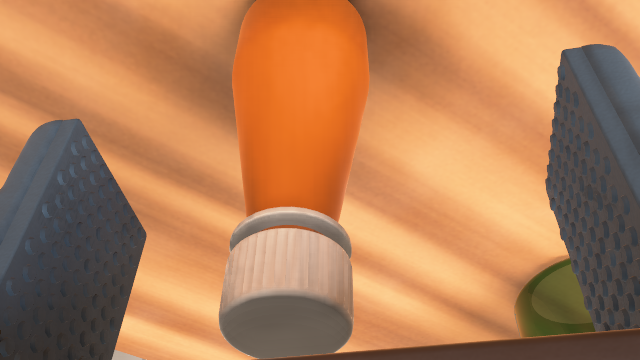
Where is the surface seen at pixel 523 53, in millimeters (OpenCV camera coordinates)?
(60, -37, 178)

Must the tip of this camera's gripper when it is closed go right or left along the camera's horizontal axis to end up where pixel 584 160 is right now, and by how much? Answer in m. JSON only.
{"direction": "right", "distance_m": 0.045}

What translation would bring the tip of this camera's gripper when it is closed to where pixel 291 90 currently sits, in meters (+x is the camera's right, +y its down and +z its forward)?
(-0.007, -0.014, 0.002)

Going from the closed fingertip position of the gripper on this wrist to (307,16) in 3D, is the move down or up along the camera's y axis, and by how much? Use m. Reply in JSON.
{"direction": "up", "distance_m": 0.035}

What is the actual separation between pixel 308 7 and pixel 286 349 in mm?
85

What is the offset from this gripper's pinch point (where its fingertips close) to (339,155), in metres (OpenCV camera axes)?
(0.003, 0.000, -0.002)

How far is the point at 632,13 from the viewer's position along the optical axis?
0.168 m

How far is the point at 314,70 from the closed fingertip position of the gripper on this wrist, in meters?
0.020

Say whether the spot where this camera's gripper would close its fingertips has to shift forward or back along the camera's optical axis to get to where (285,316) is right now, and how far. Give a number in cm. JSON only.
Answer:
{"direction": "back", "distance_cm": 2.8}

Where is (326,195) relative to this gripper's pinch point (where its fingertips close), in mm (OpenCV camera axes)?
(0, 9, -10)

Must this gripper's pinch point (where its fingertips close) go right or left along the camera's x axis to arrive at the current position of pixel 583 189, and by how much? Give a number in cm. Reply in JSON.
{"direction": "right", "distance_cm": 4.6}

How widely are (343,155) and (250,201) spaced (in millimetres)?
23

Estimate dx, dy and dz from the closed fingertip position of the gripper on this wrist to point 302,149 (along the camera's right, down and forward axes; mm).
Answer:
(-4, -1, -7)

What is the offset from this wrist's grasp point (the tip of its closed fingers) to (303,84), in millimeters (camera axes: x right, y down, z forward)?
(-5, -16, 3)

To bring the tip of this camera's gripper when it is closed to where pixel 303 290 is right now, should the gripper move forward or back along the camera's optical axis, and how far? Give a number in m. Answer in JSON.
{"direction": "back", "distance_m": 0.032}

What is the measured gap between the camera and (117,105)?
0.193m

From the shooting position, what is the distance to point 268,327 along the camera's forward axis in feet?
0.346

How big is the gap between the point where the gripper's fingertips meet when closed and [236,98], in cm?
3.0

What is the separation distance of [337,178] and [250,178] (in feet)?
0.059

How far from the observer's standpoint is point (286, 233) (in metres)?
0.107
